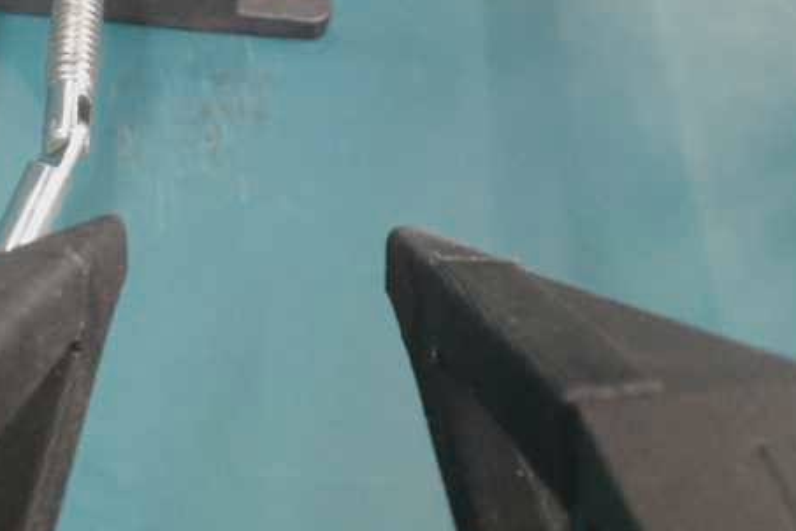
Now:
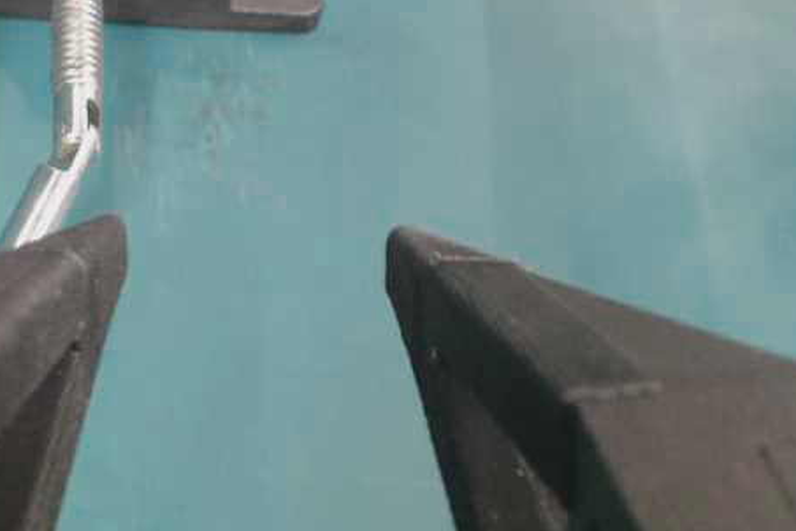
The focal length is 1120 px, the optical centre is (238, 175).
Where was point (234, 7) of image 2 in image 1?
[241, 11]
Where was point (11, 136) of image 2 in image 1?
[12, 130]
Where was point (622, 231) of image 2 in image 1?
[624, 249]
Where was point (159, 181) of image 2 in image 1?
[156, 181]
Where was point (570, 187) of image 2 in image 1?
[572, 203]
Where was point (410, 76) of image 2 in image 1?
[416, 86]
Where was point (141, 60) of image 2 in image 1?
[146, 60]
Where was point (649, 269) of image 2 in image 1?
[649, 289]
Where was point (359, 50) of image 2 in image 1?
[366, 57]
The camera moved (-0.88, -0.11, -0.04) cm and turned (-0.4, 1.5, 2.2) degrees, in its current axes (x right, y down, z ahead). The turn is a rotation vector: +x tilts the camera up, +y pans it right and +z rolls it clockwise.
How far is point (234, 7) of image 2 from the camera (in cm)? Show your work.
In image 1: (241, 11)
Lens distortion: small
Corrected for the turn = (241, 11) rotated by (0.4, -1.5, -2.2) degrees = (205, 4)
Parallax in x = 205 − 234 = -29 px
Pixels from centre = 205 − 238 = -33 px
Depth = (focal length × move right − pixels from centre × move ahead) ÷ parallax = (1120 × (-0.88) − (-33) × (-0.04)) ÷ (-29) = (-985.6 − 1.32) ÷ (-29) = -986.92 ÷ (-29) = 34.0 cm
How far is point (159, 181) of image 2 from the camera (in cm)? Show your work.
In image 1: (156, 181)
Lens distortion: small
Corrected for the turn = (156, 181) rotated by (0.4, -1.5, -2.2) degrees = (127, 177)
Parallax in x = 127 − 159 = -32 px
Pixels from centre = 127 − 238 = -111 px
Depth = (focal length × move right − pixels from centre × move ahead) ÷ parallax = (1120 × (-0.88) − (-111) × (-0.04)) ÷ (-32) = (-985.6 − 4.44) ÷ (-32) = -990.04 ÷ (-32) = 30.9 cm
